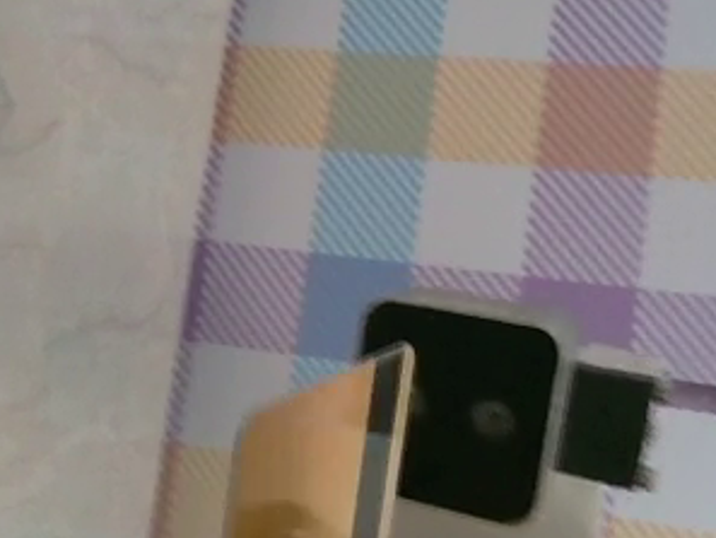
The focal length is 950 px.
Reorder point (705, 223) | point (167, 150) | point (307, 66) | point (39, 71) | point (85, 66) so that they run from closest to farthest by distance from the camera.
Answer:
point (39, 71) → point (85, 66) → point (167, 150) → point (705, 223) → point (307, 66)

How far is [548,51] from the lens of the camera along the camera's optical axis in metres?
0.80

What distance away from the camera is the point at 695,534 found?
2.374 feet

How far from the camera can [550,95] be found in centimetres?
79.0

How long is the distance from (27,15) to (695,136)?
1.722 ft

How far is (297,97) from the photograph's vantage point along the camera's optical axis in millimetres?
826

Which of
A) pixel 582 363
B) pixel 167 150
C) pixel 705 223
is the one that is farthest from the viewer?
pixel 705 223

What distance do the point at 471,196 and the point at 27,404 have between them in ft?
1.36

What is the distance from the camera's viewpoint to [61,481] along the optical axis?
21.85 inches

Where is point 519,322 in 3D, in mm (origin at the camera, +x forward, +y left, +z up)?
(190, -31, -10)

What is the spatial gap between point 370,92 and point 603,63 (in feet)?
0.62

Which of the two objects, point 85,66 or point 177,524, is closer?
point 85,66

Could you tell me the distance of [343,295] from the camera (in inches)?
31.27

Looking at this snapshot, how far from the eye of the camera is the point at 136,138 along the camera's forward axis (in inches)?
24.01

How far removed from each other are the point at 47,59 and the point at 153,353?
0.26 meters

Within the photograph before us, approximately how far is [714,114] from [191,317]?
0.45 m

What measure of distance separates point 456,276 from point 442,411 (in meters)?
0.59

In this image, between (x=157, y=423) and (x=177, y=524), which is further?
(x=177, y=524)

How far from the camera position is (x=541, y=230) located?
2.545ft

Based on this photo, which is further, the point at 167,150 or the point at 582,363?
the point at 167,150

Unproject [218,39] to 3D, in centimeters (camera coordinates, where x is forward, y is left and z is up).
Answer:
(74.1, 11.1, 18.0)

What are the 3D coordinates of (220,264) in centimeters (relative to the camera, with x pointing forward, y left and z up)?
(81.5, 12.0, 0.4)

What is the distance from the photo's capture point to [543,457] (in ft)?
0.63
